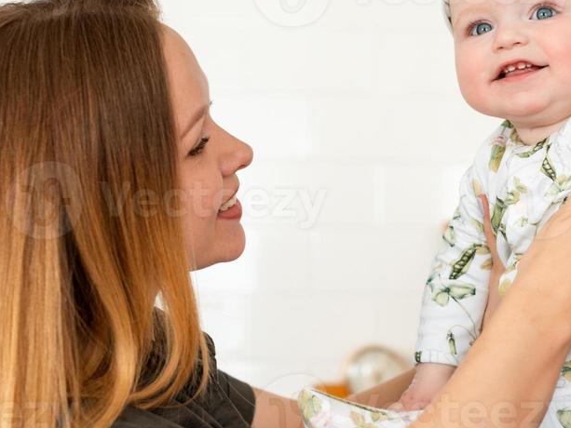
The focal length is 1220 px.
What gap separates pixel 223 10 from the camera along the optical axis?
2.11m

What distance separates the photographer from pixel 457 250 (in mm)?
1111

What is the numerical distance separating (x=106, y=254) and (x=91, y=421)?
124mm

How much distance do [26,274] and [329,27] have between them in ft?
4.50

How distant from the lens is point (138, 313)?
0.86 m

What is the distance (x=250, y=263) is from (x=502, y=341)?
132 cm

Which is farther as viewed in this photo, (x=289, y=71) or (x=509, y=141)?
(x=289, y=71)

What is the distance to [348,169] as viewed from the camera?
2100 mm

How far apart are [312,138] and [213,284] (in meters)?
0.30

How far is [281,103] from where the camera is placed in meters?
2.10

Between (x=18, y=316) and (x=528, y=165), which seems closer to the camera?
(x=18, y=316)

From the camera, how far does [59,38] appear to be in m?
0.88

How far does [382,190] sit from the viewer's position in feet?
6.86

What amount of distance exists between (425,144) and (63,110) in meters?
1.31

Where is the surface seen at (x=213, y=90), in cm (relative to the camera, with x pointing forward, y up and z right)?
(210, 21, -12)

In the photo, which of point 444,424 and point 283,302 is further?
point 283,302

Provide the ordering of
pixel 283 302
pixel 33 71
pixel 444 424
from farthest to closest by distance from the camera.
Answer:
pixel 283 302 > pixel 33 71 > pixel 444 424

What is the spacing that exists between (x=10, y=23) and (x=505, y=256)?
1.46 feet

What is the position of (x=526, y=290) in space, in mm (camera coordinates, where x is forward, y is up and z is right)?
(806, -51, 161)

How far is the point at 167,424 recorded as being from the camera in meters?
0.83

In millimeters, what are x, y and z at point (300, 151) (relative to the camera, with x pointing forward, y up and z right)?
(2097, 108, 26)

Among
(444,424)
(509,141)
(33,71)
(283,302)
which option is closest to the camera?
(444,424)

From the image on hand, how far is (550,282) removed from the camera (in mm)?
816
